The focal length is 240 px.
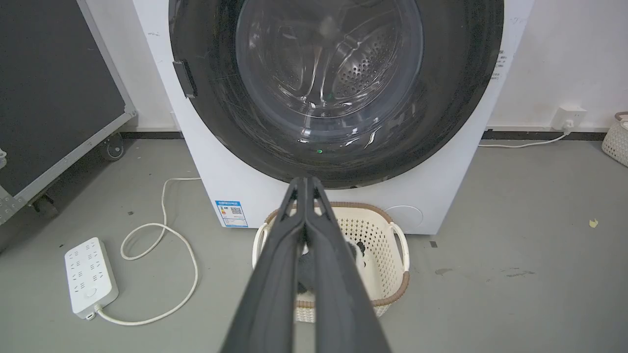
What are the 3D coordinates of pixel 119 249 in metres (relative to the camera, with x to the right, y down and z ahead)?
(-0.577, 0.237, 0.704)

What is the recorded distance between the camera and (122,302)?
57.9 cm

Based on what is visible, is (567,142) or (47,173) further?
(567,142)

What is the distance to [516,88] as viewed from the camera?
0.898 metres

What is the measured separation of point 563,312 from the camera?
0.498 meters

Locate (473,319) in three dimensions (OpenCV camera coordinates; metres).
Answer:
(0.354, 0.326, 0.509)

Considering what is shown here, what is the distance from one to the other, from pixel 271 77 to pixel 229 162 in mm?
214

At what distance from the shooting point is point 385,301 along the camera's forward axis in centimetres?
40.4

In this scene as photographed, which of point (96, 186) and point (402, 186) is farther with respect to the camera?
point (96, 186)

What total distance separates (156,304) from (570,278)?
3.364ft

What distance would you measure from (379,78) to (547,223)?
0.714 meters

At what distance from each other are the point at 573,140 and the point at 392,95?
1.148m

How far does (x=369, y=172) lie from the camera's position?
463mm

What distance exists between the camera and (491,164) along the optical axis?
0.912 metres

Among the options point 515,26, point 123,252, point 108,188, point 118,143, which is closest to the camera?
point 515,26

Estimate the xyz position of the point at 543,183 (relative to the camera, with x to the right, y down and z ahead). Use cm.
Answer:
(82.0, 4.4, 81.3)

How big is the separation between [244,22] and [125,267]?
0.714m

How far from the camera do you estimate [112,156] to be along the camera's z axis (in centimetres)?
107.6

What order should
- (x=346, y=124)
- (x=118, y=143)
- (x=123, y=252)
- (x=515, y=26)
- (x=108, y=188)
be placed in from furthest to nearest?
1. (x=118, y=143)
2. (x=108, y=188)
3. (x=123, y=252)
4. (x=346, y=124)
5. (x=515, y=26)

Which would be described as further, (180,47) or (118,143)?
(118,143)

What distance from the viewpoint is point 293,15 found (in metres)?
0.381

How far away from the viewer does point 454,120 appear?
38.5cm

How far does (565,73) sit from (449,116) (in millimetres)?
913
